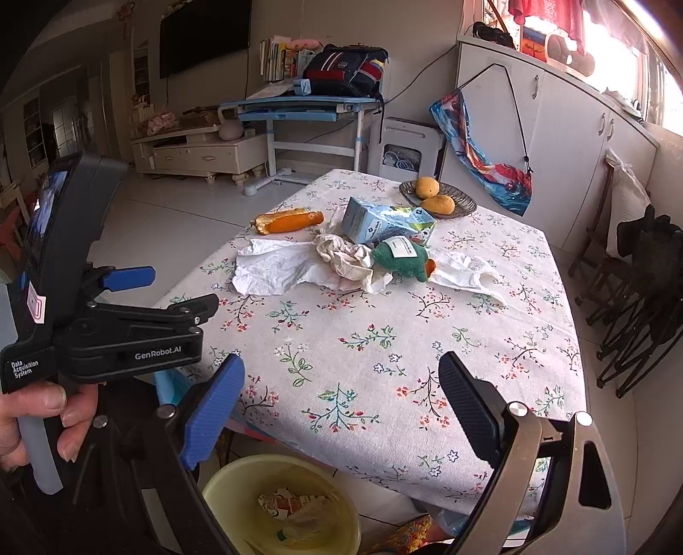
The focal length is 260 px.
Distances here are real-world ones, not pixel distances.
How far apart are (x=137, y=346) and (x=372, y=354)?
184 mm

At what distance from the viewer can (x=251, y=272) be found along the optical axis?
0.955ft

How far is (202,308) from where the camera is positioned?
0.161 m

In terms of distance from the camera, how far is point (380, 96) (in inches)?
37.49

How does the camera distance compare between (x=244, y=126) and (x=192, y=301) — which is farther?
(x=244, y=126)

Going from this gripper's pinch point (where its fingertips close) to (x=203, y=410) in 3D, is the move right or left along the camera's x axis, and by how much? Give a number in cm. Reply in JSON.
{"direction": "left", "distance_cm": 4.7}

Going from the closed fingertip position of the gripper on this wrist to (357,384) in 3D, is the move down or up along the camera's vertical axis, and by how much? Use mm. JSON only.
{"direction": "down", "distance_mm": 42}

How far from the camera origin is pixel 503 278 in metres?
0.313

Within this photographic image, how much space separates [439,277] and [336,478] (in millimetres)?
484

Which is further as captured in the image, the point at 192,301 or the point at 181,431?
the point at 192,301

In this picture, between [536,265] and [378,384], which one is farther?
[536,265]

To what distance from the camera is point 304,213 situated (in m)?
0.357

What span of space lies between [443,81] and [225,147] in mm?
1316

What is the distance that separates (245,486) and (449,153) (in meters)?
1.377

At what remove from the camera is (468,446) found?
0.519ft

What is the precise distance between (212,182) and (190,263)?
927 millimetres

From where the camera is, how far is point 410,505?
0.411 metres

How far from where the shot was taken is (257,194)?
4.705 feet

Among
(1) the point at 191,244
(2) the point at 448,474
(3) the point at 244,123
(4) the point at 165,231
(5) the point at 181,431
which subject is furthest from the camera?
(3) the point at 244,123

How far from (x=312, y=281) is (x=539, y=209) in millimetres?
1314

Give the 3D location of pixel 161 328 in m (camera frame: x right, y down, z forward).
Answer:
(-0.092, 0.021, 0.110)

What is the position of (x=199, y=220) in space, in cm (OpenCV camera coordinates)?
(-75.4, -35.2, 121.9)

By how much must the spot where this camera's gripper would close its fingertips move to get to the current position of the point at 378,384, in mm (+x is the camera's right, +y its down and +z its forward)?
(29, 43, 75)

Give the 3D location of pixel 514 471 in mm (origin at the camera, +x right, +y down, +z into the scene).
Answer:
(44, 46, 43)

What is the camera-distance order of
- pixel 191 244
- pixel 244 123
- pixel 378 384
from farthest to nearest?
pixel 244 123 → pixel 191 244 → pixel 378 384

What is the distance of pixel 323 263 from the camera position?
0.298 meters

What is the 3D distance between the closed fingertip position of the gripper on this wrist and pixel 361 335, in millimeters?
114
